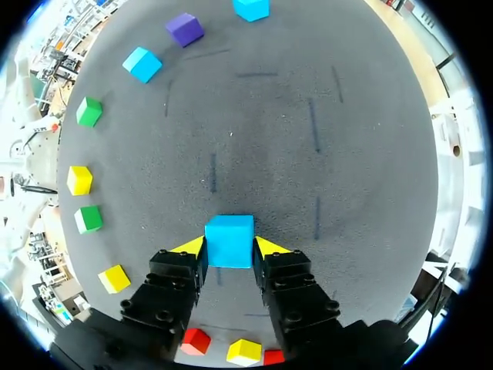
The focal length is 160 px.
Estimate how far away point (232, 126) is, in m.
0.124
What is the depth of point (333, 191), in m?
0.110
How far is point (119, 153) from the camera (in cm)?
14.7
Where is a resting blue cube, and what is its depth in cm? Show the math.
Location: (228, 233)
Endpoints: (206, 241), (252, 241)
Span in the image = 252 - 206 = 46 px
True span ≈ 2.7 cm
Distance = focal length * true span / span in the image = 160 * 2.7 / 46 = 9.4 cm
